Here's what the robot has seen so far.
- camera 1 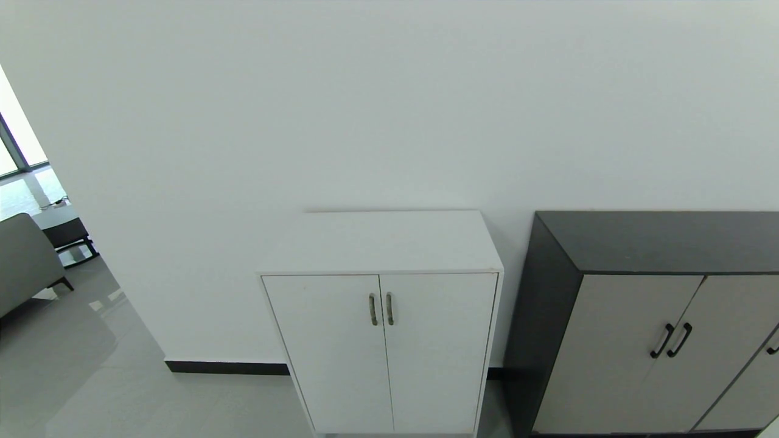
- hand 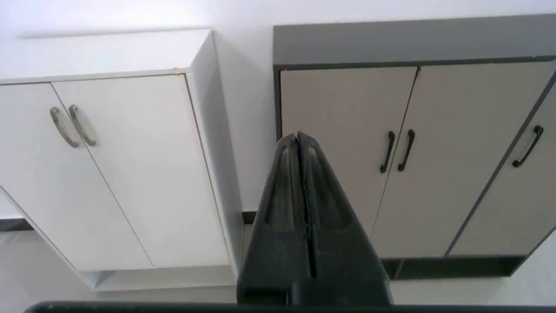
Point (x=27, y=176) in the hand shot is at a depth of 30 in.
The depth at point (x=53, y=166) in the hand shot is 30 in.
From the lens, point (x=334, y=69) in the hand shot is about 25 in away.
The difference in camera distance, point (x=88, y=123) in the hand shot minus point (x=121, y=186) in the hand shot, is -6 in.
